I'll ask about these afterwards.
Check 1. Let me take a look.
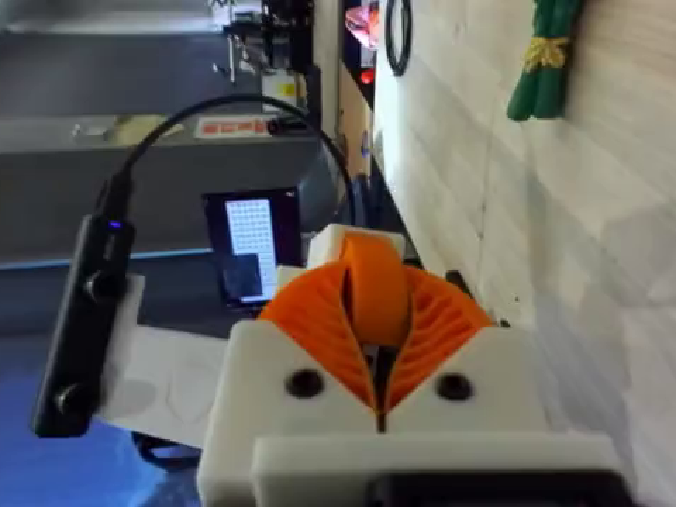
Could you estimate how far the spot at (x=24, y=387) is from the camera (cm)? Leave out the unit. 279
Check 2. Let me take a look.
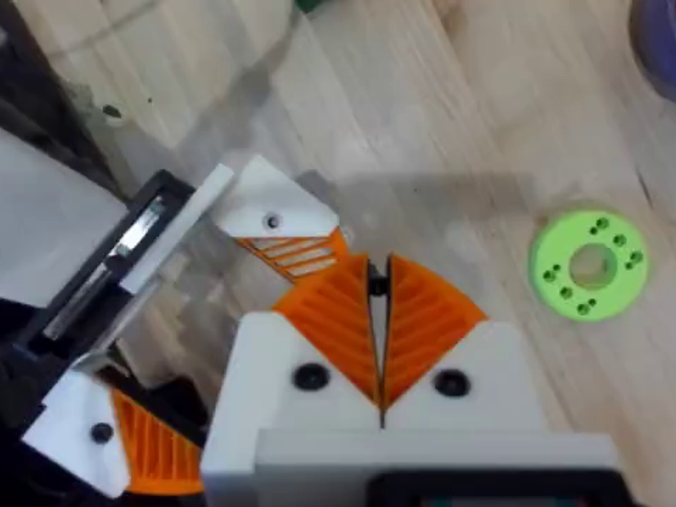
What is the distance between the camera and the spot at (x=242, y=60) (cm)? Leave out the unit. 41
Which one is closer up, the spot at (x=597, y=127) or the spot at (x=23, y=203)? spot at (x=23, y=203)
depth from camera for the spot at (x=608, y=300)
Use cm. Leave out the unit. 39
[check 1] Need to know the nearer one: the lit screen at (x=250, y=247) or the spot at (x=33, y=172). lit screen at (x=250, y=247)
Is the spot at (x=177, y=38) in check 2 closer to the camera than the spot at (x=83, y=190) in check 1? Yes.
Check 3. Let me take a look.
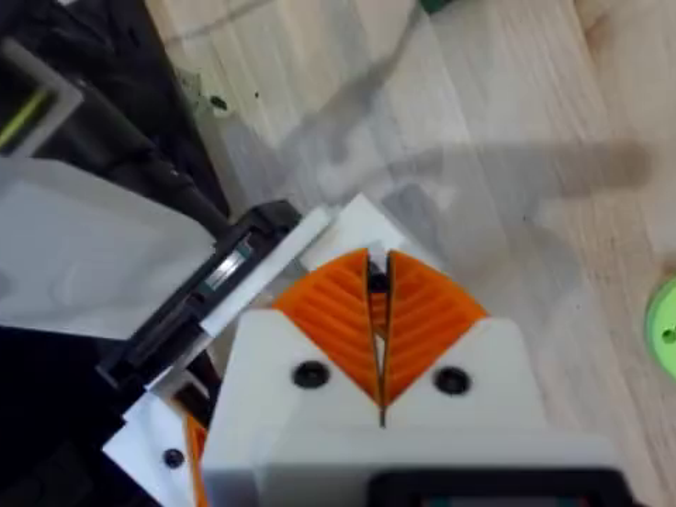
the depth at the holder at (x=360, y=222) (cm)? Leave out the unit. 21
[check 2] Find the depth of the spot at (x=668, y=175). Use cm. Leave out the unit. 40
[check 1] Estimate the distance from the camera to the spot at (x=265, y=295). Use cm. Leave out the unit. 220
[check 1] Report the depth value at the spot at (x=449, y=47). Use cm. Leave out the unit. 48
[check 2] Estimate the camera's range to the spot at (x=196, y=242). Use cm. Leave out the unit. 43
